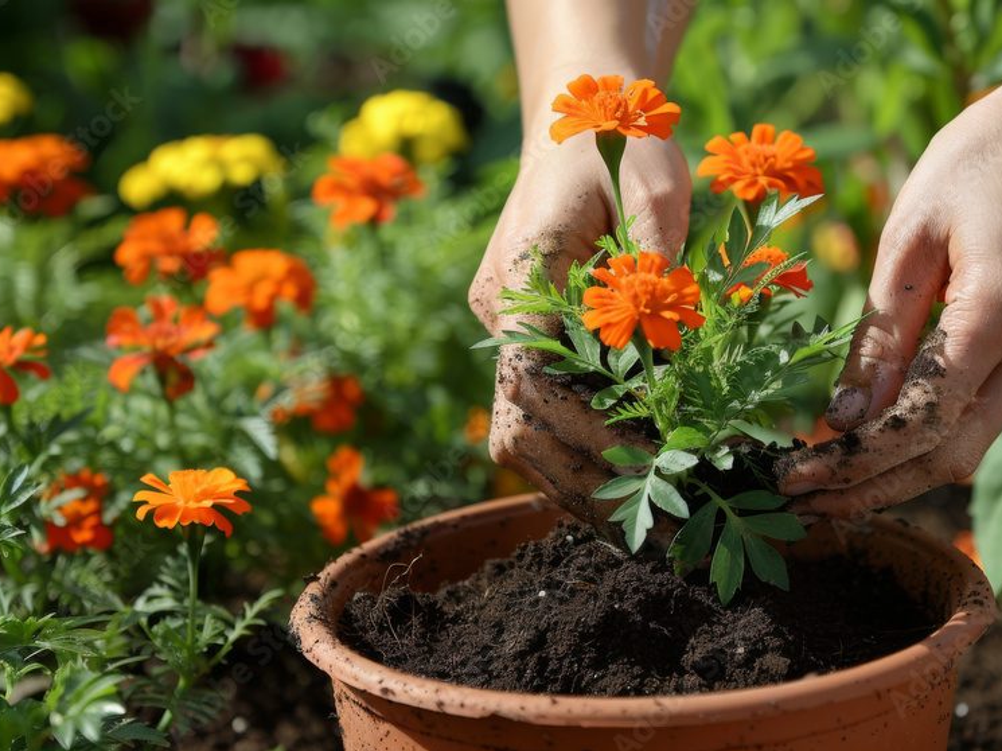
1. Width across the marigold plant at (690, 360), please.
15.4 cm.
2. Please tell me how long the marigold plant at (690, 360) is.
22.0 cm.
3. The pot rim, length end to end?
25.3 cm.
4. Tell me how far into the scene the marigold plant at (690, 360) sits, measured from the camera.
56.4 cm.
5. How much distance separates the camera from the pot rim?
49.1 cm.
